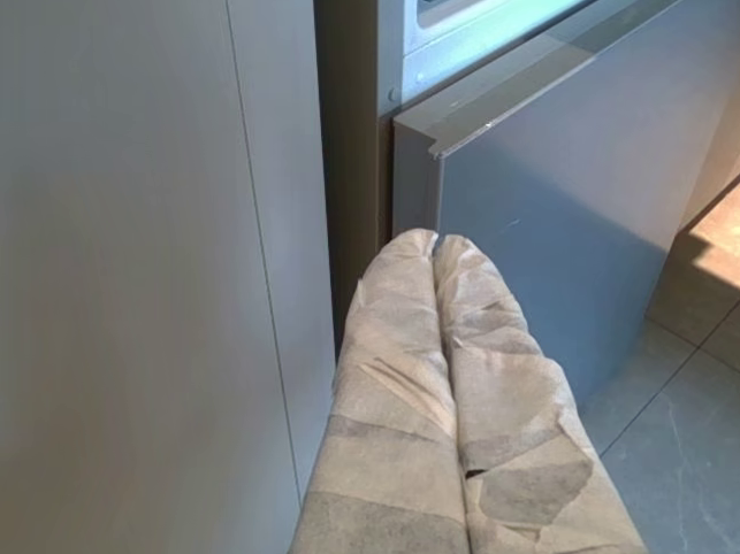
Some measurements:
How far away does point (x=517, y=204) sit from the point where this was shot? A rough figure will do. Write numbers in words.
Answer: sixty-four centimetres
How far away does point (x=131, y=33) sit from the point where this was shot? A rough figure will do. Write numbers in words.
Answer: thirty-eight centimetres
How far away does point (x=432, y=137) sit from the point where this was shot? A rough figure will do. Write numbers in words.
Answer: fifty-two centimetres
